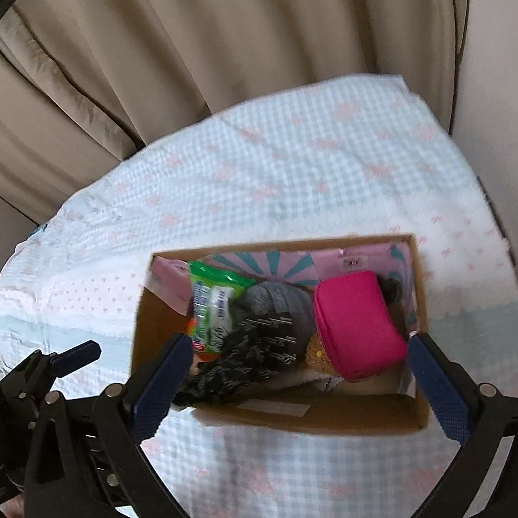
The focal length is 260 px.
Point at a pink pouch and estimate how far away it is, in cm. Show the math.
Location: (356, 323)
Opposite edges: (321, 341), (388, 310)
Span in the image = √((388 - 321)² + (341 - 310)²) = 74 px
True span ≈ 6.4 cm
Depth = focal length · true span / span in the image = 260 · 6.4 / 74 = 22.5 cm
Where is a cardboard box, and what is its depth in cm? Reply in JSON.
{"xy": [318, 421], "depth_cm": 17.7}
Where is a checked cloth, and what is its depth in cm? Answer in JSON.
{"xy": [256, 178], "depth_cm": 42.7}
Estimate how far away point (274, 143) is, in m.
0.446
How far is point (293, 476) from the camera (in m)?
0.220
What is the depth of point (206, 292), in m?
0.245
